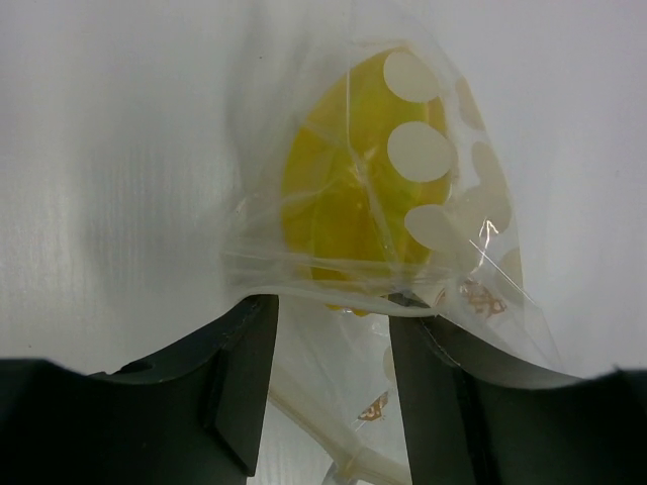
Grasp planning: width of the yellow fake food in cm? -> 6.1 centimeters
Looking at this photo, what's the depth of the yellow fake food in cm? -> 13.5 centimeters
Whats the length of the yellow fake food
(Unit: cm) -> 9.0 centimeters
